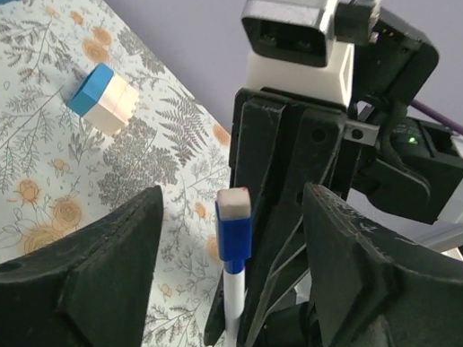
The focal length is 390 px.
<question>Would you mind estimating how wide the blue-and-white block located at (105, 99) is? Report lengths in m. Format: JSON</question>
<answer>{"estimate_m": 0.06}</answer>
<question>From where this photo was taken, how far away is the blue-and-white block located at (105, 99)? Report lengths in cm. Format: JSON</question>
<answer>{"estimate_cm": 43}</answer>
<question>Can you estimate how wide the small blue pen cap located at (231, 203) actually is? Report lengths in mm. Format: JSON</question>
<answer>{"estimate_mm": 13}</answer>
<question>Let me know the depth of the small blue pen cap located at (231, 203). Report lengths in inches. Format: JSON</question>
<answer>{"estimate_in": 5}</answer>
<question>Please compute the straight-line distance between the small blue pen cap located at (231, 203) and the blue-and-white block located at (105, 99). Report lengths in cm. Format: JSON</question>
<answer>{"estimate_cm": 33}</answer>
